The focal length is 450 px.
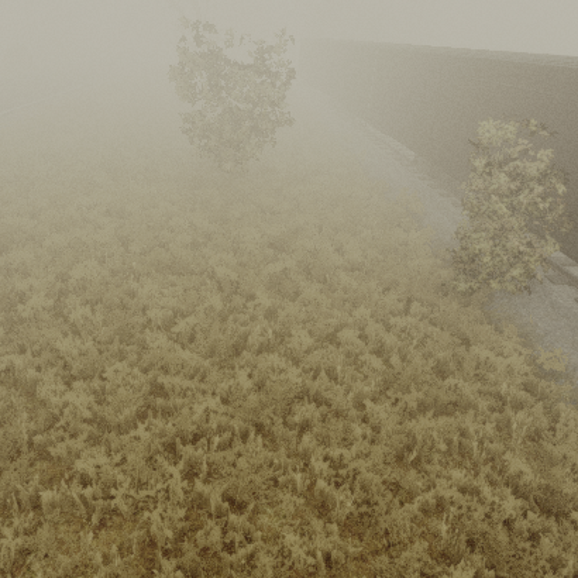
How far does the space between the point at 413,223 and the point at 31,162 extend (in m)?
14.2

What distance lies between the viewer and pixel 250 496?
21.0 ft

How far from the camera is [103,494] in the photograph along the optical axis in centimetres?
608

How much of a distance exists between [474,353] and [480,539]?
3.63 meters

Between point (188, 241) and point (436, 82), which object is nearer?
point (188, 241)

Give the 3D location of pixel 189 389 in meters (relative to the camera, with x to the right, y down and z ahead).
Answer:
(-1.64, 1.58, 7.64)

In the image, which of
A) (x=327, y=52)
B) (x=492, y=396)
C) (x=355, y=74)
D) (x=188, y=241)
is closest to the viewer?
(x=492, y=396)

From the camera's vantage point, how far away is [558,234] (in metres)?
10.0

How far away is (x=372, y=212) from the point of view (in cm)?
1532

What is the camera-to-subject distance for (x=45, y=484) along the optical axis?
20.4 ft

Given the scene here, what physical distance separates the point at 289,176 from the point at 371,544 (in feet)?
47.0

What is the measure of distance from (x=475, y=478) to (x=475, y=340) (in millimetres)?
3444

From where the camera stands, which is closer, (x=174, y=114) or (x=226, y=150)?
(x=226, y=150)

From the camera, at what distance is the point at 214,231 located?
1300 centimetres

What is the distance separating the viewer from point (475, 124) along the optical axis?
42.8ft

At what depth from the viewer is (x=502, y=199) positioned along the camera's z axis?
28.7ft

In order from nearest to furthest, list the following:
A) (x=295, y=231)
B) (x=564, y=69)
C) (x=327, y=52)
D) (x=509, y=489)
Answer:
(x=509, y=489) → (x=564, y=69) → (x=295, y=231) → (x=327, y=52)

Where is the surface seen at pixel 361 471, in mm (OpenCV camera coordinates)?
(949, 2345, 6390)

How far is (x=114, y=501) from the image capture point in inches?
223

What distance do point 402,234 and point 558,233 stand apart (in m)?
4.61

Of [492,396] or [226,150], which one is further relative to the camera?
[226,150]

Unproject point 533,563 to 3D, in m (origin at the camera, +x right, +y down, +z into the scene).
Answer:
(2.79, 3.06, 5.72)
